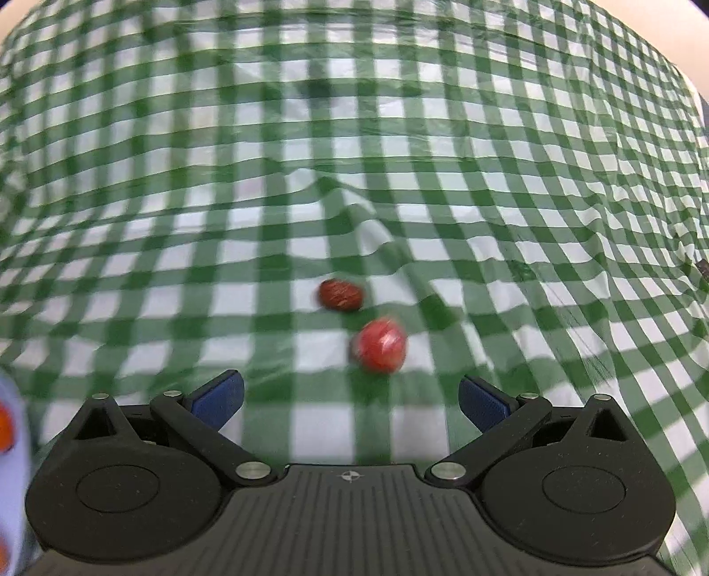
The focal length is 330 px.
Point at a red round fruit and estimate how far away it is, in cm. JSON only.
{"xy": [381, 346], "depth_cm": 18.7}
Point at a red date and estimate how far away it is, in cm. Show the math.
Pixel: (341, 295)
Endpoints: (317, 291), (363, 300)
Apparent size = √((363 - 317)² + (300 - 291)²) = 47 px
Physical size ≈ 3.4 cm
Distance = focal length × physical size / apparent size = 330 × 3.4 / 47 = 23.9 cm
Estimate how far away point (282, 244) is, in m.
0.284
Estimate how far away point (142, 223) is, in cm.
30.7
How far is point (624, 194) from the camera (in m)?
0.370
